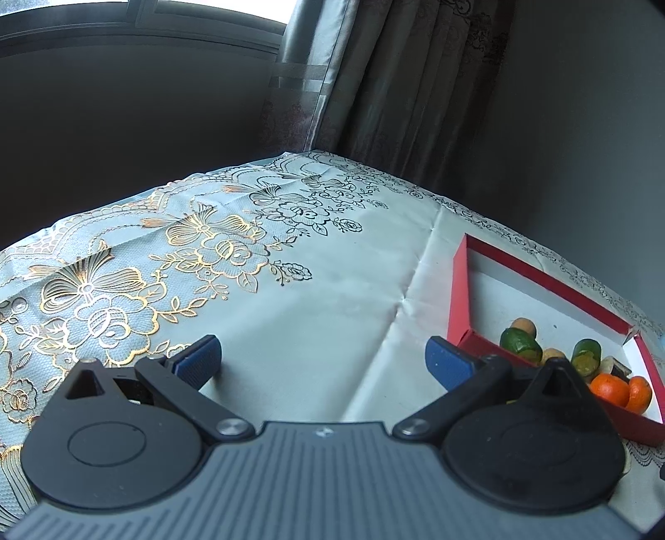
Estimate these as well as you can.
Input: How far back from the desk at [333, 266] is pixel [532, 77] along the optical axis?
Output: 23.4 inches.
